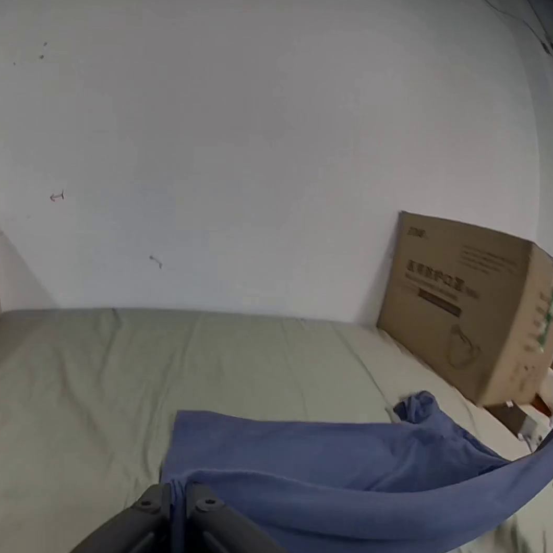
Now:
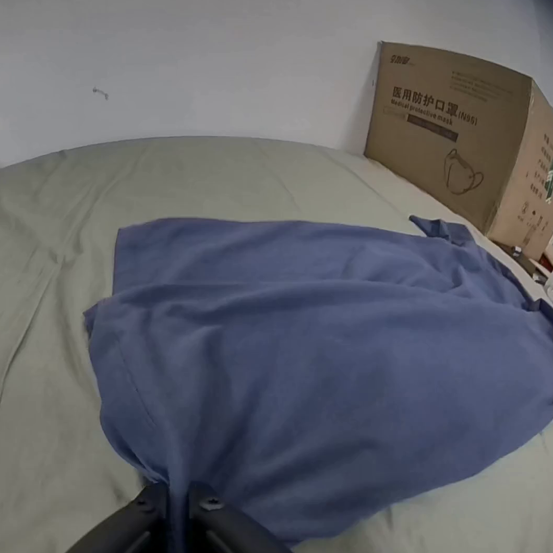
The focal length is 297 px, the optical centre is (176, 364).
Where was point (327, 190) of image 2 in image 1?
[339, 400]
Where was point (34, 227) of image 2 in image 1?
[104, 427]
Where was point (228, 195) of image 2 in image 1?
[260, 417]
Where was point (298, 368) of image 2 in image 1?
out of view
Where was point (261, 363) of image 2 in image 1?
out of view
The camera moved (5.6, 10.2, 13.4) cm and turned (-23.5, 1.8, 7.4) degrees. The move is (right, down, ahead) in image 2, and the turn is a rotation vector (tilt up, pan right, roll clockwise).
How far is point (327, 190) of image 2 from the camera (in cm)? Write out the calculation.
Match in image 1: (339, 400)
Lens distortion: too large to triangulate
Estimated depth ≈ 41.2 cm
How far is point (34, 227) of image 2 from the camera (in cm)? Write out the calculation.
Match in image 1: (104, 427)
Lens distortion: too large to triangulate
Estimated depth ≈ 33.0 cm
